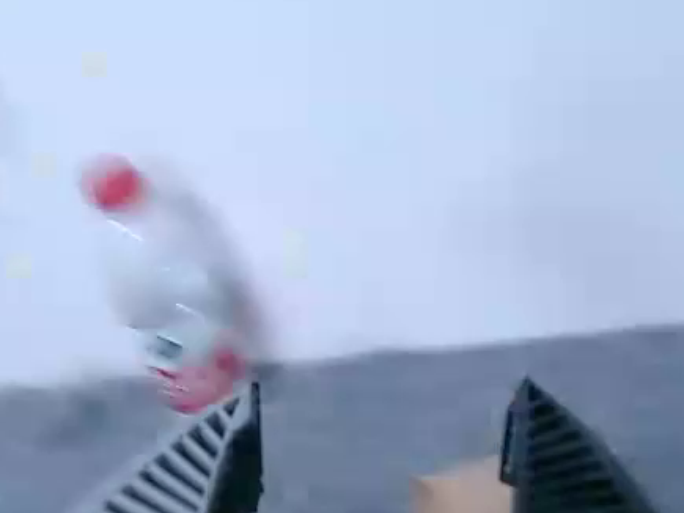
Checking the spot at pixel (483, 343) against the spot at pixel (581, 134), the one with less depth is the spot at pixel (581, 134).
Out of the spot at pixel (658, 40) and the spot at pixel (280, 255), closest to the camera is the spot at pixel (658, 40).
The camera sees the spot at pixel (683, 172) at a depth of 44 centimeters.
Going straight from the spot at pixel (455, 125) to the spot at pixel (581, 134) covers 7 centimeters.
